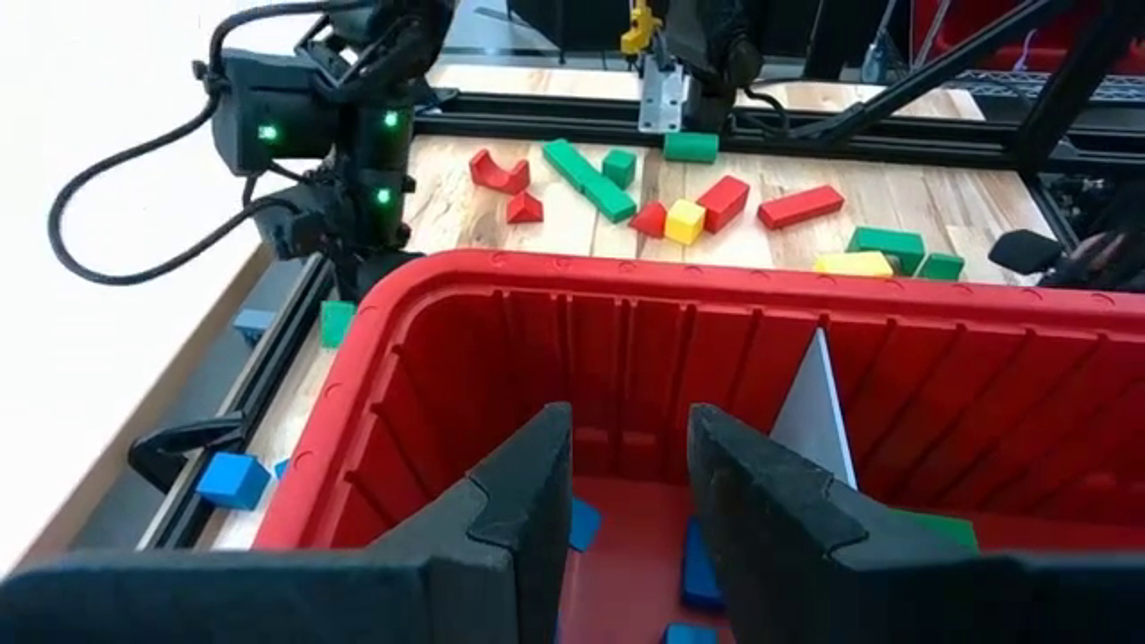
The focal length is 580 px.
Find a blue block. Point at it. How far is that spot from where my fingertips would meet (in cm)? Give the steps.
Where the fingertips would meet: at (630, 428), depth ~ 11.0 cm
Blue block: at (233, 482), depth ~ 40.1 cm
Ahead = object depth - fingertip depth = 40.1 - 11.0 = 29.1 cm
Right of the fingertips ~ -25.0 cm
Down from the fingertips ~ 8.9 cm
Distance = sqrt(ahead**2 + right**2 + down**2) = sqrt(29.1**2 + (-25.0)**2 + 8.9**2) = 39.4 cm
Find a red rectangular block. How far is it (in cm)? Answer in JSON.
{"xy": [816, 203], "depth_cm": 60.9}
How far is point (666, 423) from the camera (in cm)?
36.3
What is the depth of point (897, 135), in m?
0.696
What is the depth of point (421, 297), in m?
0.290
